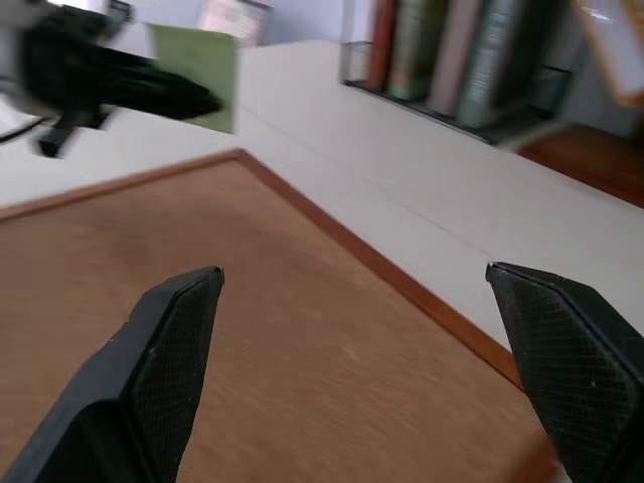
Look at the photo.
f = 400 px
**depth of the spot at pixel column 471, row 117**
48.1 centimetres.

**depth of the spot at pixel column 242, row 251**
29.9 centimetres.

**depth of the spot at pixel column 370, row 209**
35.8 centimetres.

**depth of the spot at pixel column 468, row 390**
22.0 centimetres.

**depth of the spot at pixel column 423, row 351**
23.9 centimetres.

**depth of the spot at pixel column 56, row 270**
27.1 centimetres.

